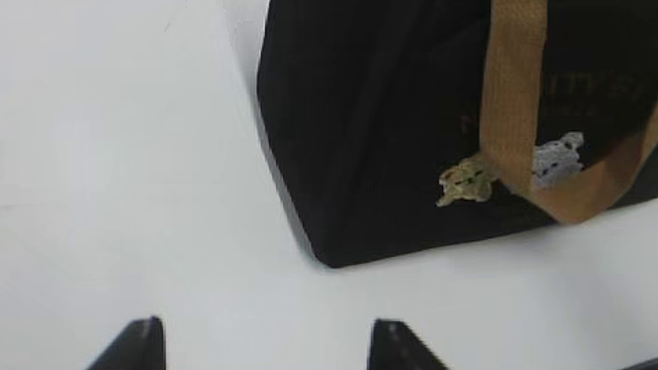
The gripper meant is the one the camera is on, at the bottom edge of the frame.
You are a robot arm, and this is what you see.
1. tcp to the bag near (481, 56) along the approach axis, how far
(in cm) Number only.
20.7
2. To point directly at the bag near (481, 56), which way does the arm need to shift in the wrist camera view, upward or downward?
up
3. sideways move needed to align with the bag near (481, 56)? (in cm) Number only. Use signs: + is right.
9.8
